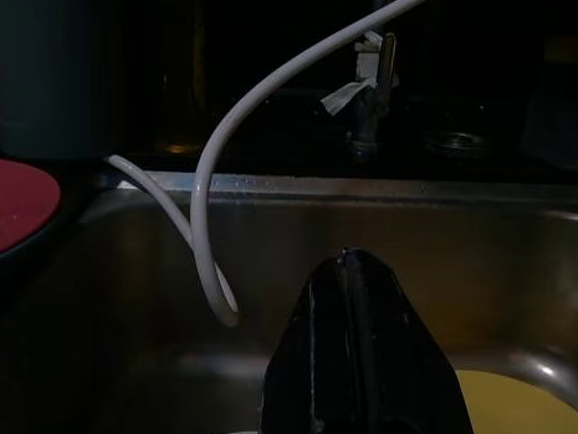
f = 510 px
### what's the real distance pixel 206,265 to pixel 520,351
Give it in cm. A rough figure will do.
38cm

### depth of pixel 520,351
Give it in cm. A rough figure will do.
52cm

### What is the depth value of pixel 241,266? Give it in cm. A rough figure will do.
49cm

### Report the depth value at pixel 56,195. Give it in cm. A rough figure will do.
30cm

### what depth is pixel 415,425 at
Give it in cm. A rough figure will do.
6cm

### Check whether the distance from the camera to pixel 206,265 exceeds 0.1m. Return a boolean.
True

